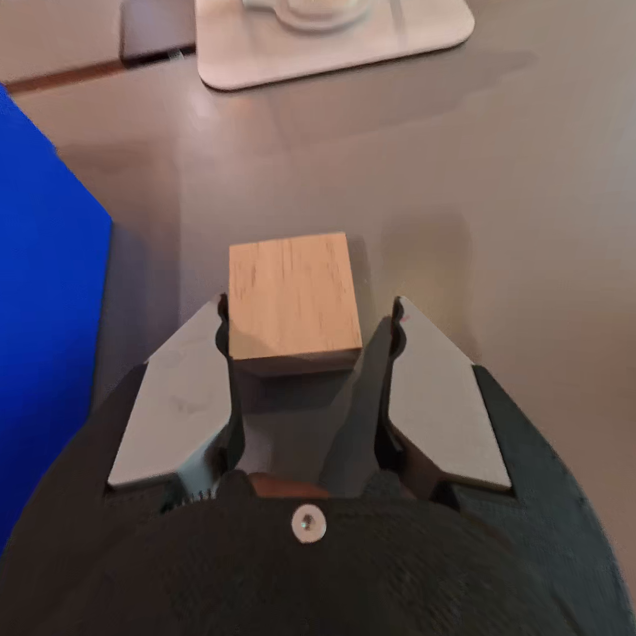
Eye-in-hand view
Q1. What's the z-distance of the matt grey-brown worktop at <453, 162> from the camera in centimeters?
A1. The z-distance from the camera to the matt grey-brown worktop at <453, 162> is 19.7 centimetres.

Q2. Give me the range from the camera to the spot at <617, 43>. Use centimeters.
A2. Relative to the camera, the spot at <617, 43> sits at a depth of 22.4 centimetres.

Q3. Range to the spot at <439, 571> in centimeters?
A3. From where the picture was taken, the spot at <439, 571> is about 4.4 centimetres away.

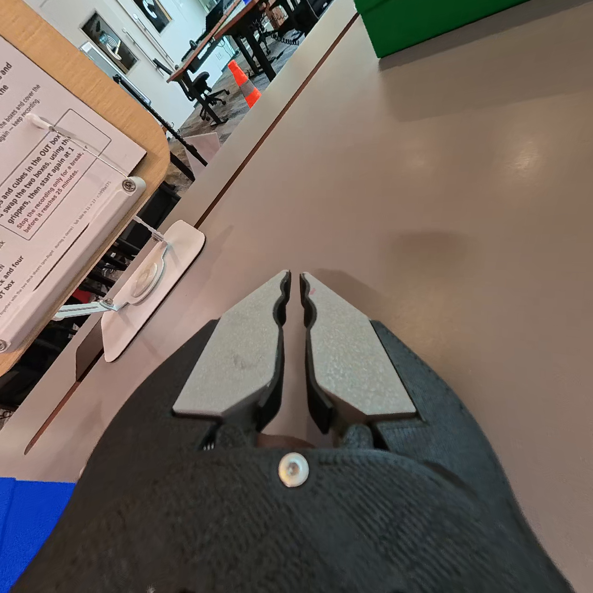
Q4. What's the z-distance of the white stand at <150, 288> from the camera in centimeters?
A4. The z-distance from the camera to the white stand at <150, 288> is 37.0 centimetres.

Q5. Give me the range from the camera to the spot at <21, 343>. Use centimeters.
A5. Relative to the camera, the spot at <21, 343> sits at a depth of 24.3 centimetres.

Q6. Range to the spot at <166, 0> in centimeters?
A6. From where the picture was taken, the spot at <166, 0> is about 492.9 centimetres away.

